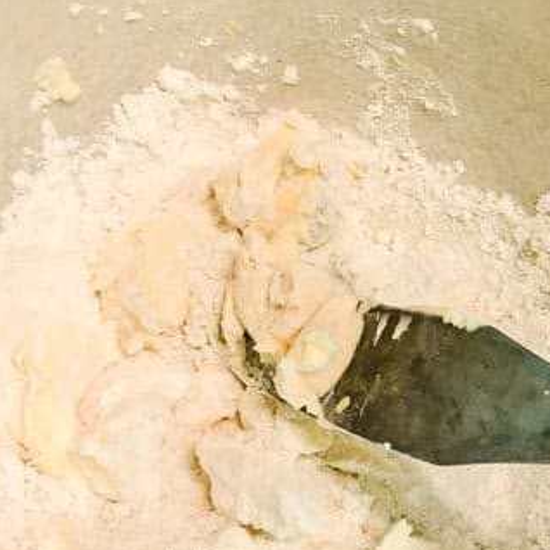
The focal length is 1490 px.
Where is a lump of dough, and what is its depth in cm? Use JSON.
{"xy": [277, 488], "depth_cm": 29.6}
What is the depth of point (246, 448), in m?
0.301
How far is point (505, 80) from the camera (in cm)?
30.1
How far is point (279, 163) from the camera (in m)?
0.314
